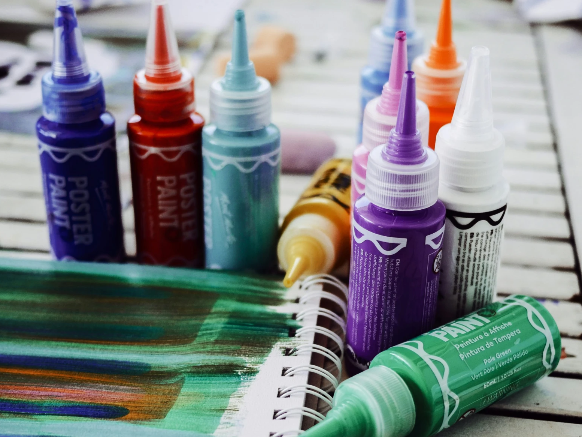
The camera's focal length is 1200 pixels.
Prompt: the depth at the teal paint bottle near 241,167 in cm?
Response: 58.8 centimetres

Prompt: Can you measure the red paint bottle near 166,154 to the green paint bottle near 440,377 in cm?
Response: 18.0 centimetres

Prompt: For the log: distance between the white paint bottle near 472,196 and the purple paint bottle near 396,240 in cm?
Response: 4.4 centimetres

